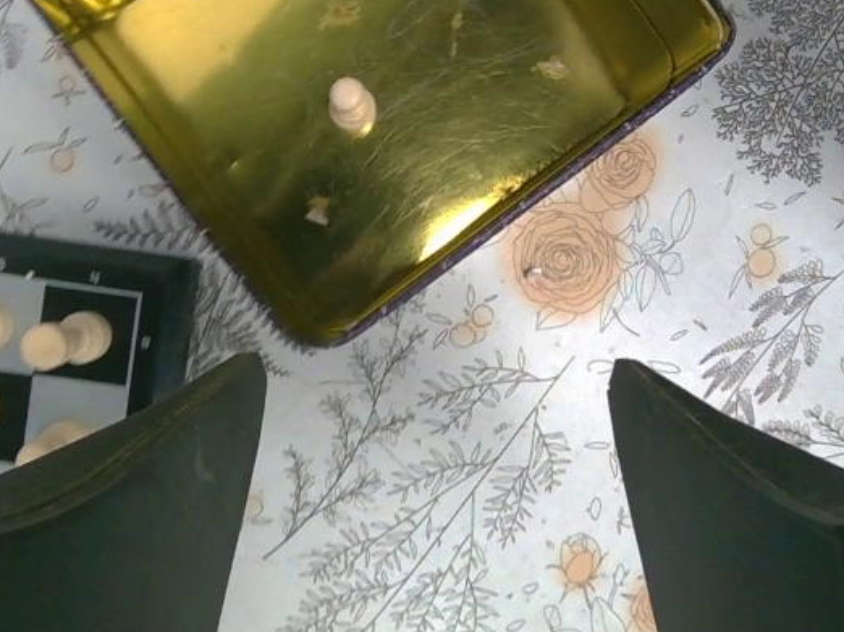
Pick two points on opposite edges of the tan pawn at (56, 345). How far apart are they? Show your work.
Actual span ≈ 3.1 cm
Edges: (21, 357), (110, 328)
Span in the image = sqrt((110 - 21)^2 + (357 - 328)^2) = 94 px
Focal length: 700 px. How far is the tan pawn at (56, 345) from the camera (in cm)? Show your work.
Distance = focal length * actual span / span in the image = 700 * 3.1 / 94 = 23.1 cm
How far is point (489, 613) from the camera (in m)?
0.264
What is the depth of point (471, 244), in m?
0.222
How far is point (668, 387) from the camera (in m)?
0.120
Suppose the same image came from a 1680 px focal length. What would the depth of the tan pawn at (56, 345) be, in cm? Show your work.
Distance = focal length * actual span / span in the image = 1680 * 3.1 / 94 = 55.4 cm
